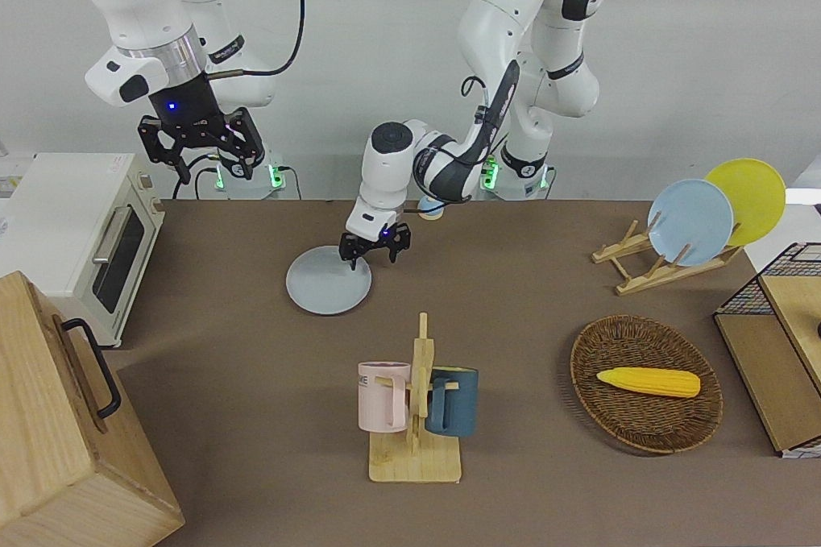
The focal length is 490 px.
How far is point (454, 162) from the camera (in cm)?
85.4
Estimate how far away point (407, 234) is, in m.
1.040
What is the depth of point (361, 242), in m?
1.012
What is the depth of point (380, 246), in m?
1.043
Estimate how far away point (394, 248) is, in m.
1.055
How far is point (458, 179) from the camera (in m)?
0.856
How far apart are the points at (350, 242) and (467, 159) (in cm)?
29.1
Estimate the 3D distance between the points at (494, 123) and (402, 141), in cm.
16.8
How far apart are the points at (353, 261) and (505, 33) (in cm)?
51.4
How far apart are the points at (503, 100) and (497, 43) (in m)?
0.090
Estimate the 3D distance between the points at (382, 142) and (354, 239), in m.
0.247
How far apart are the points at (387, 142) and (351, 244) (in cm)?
25.9
